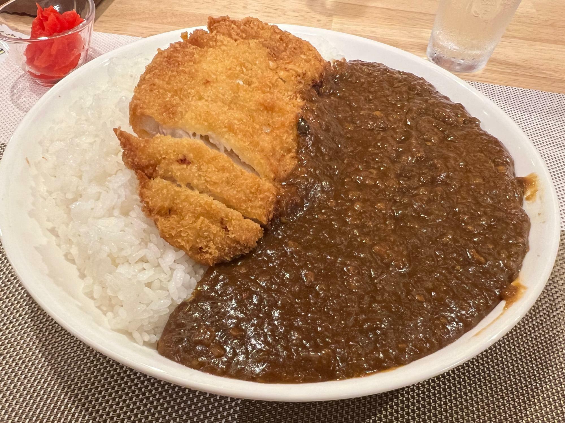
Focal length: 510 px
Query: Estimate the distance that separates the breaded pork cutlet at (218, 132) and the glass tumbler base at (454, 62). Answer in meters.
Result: 0.245 m.
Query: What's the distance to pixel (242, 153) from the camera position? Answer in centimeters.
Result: 27.6 cm.
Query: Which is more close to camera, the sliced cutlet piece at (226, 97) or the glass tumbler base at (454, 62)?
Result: The sliced cutlet piece.
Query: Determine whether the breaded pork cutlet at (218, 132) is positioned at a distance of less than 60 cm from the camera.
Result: Yes.
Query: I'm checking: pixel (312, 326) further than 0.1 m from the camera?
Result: Yes.
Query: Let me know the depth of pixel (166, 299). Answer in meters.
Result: 0.257 m.
